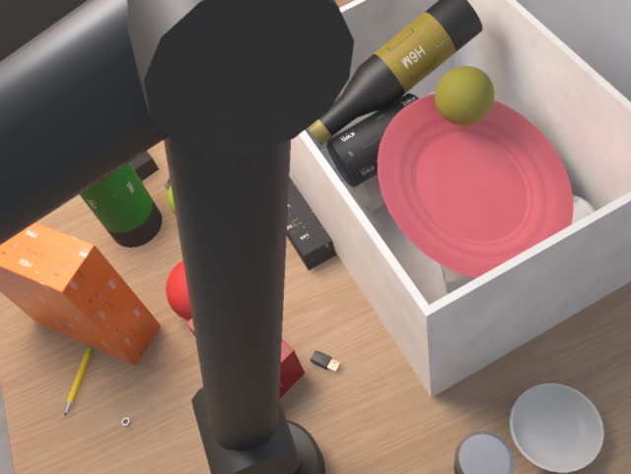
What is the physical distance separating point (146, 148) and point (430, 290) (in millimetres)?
627

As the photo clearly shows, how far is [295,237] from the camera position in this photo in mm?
909

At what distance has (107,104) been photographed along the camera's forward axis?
26.9cm

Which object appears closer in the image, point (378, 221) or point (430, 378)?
point (430, 378)

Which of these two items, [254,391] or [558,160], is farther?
[558,160]

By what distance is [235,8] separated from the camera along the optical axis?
0.235 metres

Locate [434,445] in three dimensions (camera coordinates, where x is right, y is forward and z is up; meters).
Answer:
(0.132, 0.783, -0.231)

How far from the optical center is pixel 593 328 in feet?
2.704

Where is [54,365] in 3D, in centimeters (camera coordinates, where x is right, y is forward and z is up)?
(-33.7, 91.2, -16.6)

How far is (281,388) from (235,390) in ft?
1.059

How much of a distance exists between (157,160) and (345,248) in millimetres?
375

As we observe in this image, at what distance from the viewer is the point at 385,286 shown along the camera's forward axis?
0.738 meters

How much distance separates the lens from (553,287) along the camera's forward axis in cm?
73.2

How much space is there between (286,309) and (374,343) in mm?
122

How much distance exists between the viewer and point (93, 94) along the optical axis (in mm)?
267

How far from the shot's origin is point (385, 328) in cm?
86.5

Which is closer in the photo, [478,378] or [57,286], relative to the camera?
[57,286]
